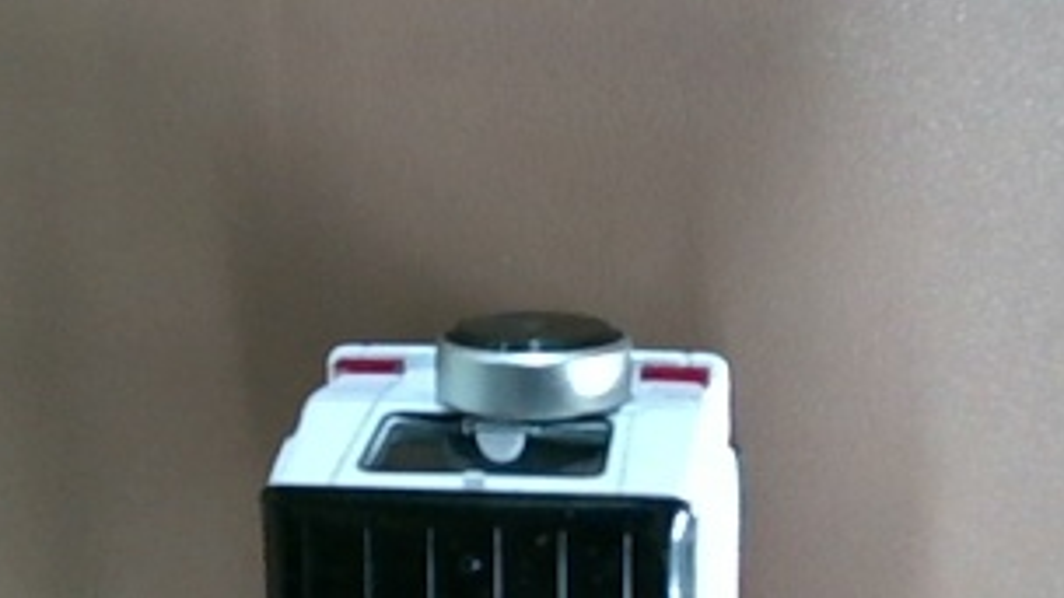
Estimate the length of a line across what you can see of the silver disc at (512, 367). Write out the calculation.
Real size ≈ 2.1 cm
Edges: (435, 367), (635, 367)
Apparent size = 635 − 435 = 200 px
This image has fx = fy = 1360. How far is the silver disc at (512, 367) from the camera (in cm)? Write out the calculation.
Distance = focal length × real size ÷ apparent size = 1360 × 2.1 ÷ 200 = 14.3 cm
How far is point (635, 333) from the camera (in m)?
0.176
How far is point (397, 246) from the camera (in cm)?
17.7
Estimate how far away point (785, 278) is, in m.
0.173
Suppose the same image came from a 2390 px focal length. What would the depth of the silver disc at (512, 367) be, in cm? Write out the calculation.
Distance = focal length × real size ÷ apparent size = 2390 × 2.1 ÷ 200 = 25.1 cm
